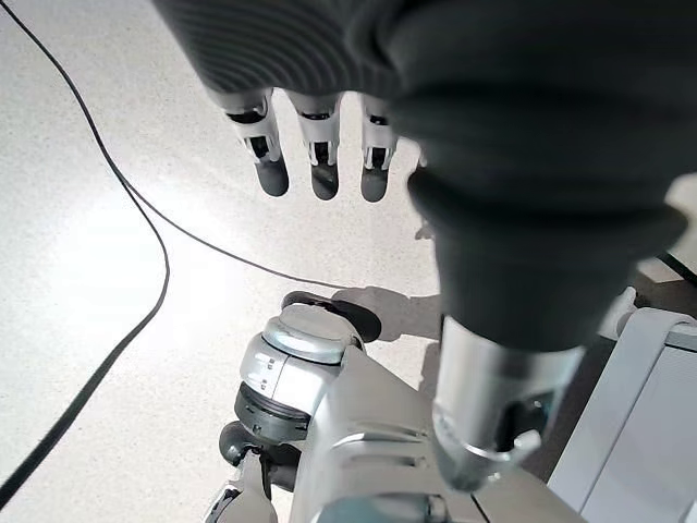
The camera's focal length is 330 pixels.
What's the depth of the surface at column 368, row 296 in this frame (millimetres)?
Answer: 653 millimetres.
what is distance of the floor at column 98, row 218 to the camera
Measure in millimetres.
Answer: 584 millimetres.
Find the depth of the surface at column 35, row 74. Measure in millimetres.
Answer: 559 millimetres.
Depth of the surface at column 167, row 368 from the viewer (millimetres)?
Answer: 617 millimetres.
